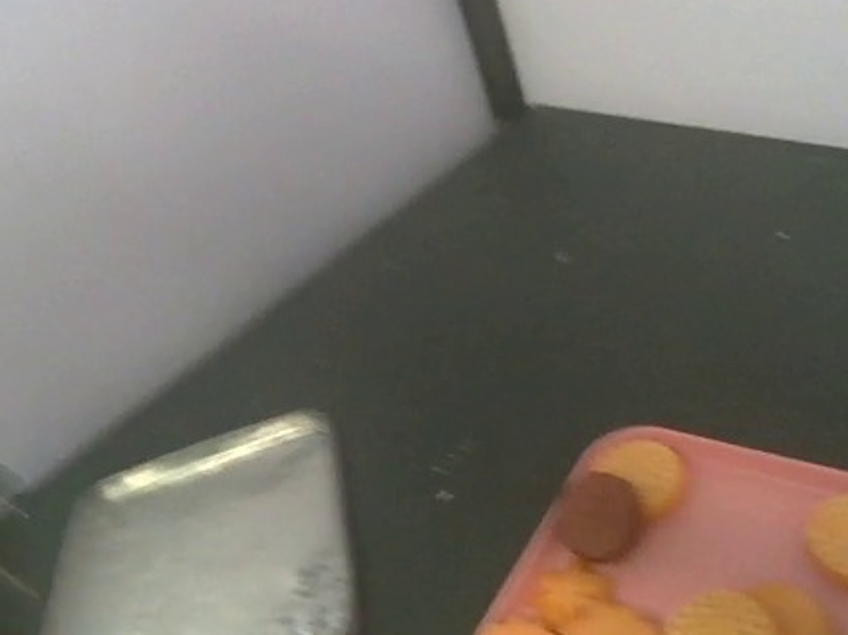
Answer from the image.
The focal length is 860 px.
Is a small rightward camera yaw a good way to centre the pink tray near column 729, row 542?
Yes.
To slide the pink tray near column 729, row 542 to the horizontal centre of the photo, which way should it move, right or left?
Left.
